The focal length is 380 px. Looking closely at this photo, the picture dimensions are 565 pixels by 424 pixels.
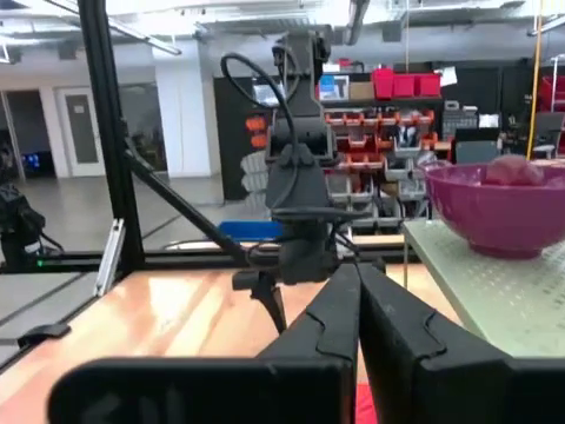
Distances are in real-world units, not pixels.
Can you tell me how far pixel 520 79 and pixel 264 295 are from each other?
5359 millimetres

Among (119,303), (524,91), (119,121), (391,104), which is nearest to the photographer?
(119,303)

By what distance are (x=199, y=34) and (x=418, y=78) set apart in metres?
4.087

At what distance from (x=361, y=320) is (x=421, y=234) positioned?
35.2 centimetres

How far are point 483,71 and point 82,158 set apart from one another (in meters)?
5.468

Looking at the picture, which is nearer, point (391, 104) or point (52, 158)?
point (391, 104)

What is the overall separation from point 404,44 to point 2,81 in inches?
210.23

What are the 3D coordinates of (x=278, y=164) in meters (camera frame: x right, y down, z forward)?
(-0.003, -0.051, 0.409)

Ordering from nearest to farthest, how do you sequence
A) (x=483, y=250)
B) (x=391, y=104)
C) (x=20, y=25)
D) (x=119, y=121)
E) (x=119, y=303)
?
1. (x=483, y=250)
2. (x=119, y=303)
3. (x=119, y=121)
4. (x=391, y=104)
5. (x=20, y=25)

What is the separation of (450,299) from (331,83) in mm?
2171

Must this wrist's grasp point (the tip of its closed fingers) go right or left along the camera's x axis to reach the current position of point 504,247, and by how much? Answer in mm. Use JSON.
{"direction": "right", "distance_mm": 168}

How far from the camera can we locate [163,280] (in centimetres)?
74.0

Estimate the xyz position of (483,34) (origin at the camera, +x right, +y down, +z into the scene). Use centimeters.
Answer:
(262.1, -231.5, 468.4)

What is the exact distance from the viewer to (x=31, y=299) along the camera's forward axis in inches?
113.93

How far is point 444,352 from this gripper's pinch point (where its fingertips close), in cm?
5.2

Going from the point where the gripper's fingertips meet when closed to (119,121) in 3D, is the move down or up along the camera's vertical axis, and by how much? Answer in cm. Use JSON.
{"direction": "up", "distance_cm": 18.6}

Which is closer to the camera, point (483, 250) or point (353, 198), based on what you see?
point (483, 250)

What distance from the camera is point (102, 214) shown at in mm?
4395

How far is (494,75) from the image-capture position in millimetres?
4550

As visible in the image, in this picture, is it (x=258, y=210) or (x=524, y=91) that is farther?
(x=524, y=91)

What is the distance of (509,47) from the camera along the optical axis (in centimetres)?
465.7

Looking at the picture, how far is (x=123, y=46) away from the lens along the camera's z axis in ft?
17.953

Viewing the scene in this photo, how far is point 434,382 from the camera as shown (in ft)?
0.161

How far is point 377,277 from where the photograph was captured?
9.1 cm

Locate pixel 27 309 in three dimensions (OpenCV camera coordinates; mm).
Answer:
(-1723, 662, 2719)

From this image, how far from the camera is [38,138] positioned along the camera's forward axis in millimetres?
5448

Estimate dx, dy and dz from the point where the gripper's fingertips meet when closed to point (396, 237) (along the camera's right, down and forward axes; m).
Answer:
(0.254, 0.043, 0.785)
